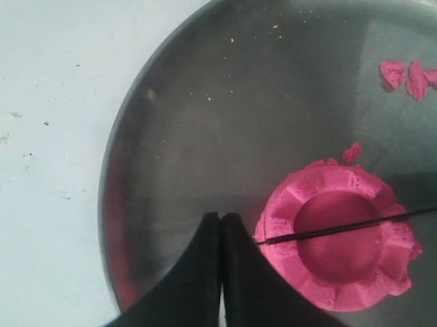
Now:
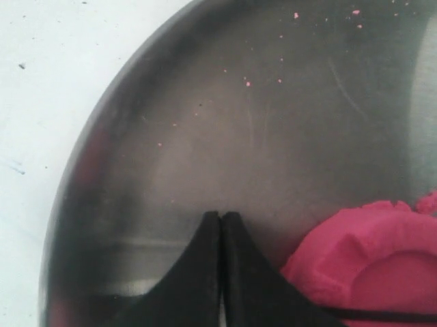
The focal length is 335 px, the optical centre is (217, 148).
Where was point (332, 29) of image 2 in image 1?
[260, 44]
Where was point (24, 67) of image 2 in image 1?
[48, 124]
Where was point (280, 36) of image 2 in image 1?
[225, 58]
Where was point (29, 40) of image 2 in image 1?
[46, 103]
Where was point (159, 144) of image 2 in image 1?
[157, 157]
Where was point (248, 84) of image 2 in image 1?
[209, 99]
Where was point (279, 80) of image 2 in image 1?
[231, 91]
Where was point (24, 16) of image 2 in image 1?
[37, 86]
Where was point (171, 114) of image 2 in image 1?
[161, 133]
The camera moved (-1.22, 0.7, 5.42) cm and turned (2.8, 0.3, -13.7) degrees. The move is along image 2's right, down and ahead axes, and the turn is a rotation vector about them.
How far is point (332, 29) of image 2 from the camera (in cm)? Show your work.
Same point in image 1: (260, 44)
Lens distortion: small
With the camera's turn undone = (260, 44) rotated by (-2.8, -0.3, 13.7) degrees = (279, 74)
Disparity in x = 279 − 332 = -53 px
Pixels from centre = 279 − 217 = 62 px
Depth = (focal length × move right − pixels from centre × move ahead) ÷ disparity = (335 × (-1.22) − 62 × 5.42) ÷ (-53) = (-408.7 − 336.04) ÷ (-53) = -744.74 ÷ (-53) = 14.1 cm
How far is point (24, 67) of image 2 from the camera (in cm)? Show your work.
Same point in image 1: (48, 124)
Lens distortion: small
With the camera's turn undone = (48, 124) rotated by (-2.8, -0.3, 13.7) degrees = (55, 101)
Disparity in y = 101 − 67 = 34 px
Pixels from centre = 101 − 148 = -47 px
Depth = (focal length × move down − pixels from centre × move ahead) ÷ disparity = (335 × 0.7 − (-47) × 5.42) ÷ 34 = (234.5 − (-254.74)) ÷ 34 = 489.24 ÷ 34 = 14.4 cm
